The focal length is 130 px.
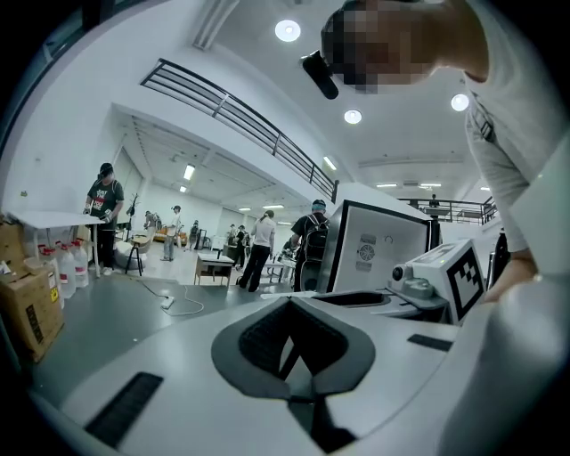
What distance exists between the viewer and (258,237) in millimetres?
2400

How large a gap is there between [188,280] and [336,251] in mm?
2889

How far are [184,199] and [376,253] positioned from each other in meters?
6.46

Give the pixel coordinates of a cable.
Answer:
(202, 308)

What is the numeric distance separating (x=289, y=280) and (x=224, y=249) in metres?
2.56

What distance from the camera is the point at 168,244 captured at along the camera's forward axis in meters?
3.20

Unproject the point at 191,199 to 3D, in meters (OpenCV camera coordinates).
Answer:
(-4.063, -1.305, 4.951)

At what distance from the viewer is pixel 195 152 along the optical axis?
2.50 metres

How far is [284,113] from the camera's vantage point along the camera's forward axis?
302.8 cm

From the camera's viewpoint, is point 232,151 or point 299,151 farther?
point 299,151

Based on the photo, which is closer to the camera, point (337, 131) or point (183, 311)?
point (183, 311)

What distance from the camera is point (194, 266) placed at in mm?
3151

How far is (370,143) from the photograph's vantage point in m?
4.33

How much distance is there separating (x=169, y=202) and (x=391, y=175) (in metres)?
10.15

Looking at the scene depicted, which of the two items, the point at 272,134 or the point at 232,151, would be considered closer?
the point at 232,151

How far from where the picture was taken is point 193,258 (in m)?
3.90

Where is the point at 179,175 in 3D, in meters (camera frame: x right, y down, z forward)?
(-3.756, -1.934, 3.750)

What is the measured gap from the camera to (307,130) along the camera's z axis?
375.9 cm
